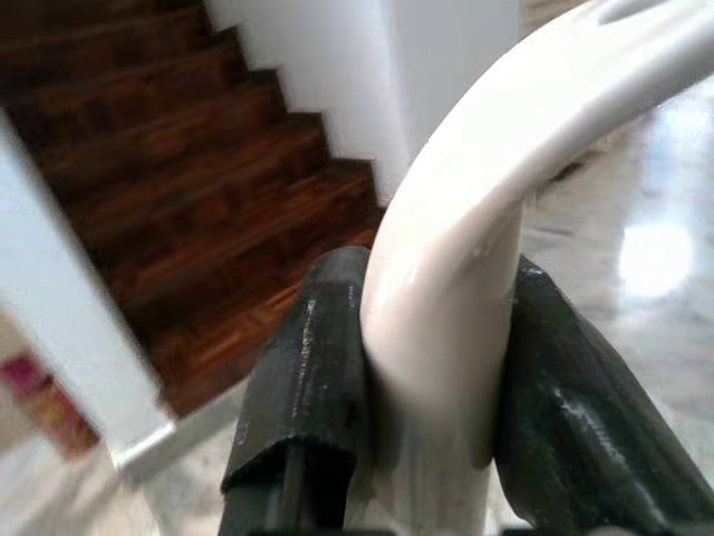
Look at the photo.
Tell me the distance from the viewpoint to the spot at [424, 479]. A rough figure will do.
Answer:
approximately 0.07 metres
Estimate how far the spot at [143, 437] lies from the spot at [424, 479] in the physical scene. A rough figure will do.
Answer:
approximately 1.13 metres
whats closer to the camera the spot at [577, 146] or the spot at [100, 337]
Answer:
the spot at [577, 146]
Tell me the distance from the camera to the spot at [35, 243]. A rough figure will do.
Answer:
approximately 0.83 metres
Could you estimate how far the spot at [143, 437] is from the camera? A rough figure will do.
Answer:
approximately 1.01 metres
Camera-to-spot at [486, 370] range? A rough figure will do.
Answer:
approximately 0.06 metres
